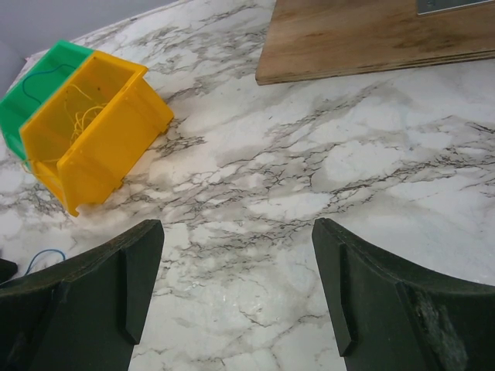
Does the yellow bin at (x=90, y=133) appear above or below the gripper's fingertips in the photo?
The yellow bin at (x=90, y=133) appears above the gripper's fingertips in the photo.

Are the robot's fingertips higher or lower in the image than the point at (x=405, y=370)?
The robot's fingertips are higher in the image.

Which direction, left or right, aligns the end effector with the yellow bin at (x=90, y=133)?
Should be left.

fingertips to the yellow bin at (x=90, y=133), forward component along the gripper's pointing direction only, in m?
0.169 m in the pointing direction.

